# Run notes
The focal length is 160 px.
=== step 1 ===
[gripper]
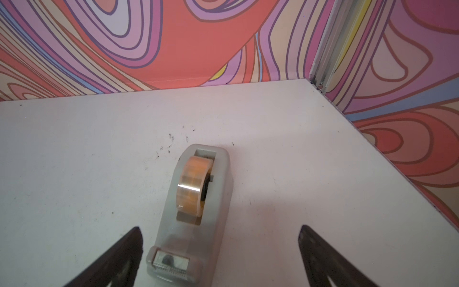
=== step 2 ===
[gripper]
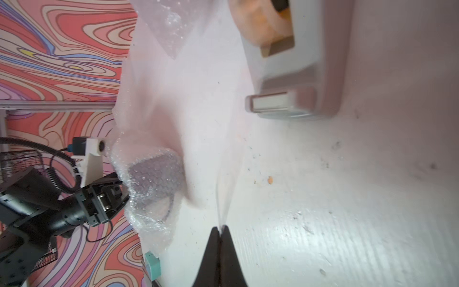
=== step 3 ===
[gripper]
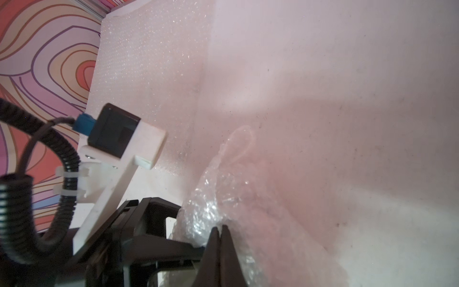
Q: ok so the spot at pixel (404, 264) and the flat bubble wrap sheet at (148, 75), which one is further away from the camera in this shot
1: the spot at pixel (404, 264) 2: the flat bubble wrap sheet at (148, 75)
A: 2
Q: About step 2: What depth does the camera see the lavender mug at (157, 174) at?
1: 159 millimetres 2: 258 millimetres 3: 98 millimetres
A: 2
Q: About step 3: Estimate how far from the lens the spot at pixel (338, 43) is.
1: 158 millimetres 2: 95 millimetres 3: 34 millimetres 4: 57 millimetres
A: 1
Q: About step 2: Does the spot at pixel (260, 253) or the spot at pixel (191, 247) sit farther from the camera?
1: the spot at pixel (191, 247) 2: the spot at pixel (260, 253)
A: 1
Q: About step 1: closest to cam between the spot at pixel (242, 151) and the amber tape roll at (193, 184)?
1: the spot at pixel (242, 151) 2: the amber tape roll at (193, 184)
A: 2
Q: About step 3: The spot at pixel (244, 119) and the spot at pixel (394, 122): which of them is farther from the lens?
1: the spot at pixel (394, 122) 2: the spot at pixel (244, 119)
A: 2
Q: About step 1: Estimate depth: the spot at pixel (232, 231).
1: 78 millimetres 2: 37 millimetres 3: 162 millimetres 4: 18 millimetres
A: 3
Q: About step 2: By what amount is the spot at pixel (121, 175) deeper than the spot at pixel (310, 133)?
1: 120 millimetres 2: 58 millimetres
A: 1
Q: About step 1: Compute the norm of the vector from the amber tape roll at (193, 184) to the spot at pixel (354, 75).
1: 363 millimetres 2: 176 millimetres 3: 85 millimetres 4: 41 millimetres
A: 1
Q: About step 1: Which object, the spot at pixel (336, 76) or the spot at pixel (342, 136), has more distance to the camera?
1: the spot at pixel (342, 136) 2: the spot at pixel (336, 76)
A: 2
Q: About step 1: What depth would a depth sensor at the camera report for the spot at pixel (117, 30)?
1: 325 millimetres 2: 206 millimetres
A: 1
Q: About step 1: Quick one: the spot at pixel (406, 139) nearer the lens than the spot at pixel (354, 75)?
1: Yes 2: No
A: 1
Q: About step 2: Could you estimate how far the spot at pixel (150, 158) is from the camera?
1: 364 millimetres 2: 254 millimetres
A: 2
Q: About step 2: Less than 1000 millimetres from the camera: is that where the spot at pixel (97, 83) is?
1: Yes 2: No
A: 1
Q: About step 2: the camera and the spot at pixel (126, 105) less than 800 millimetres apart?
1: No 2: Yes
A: 2
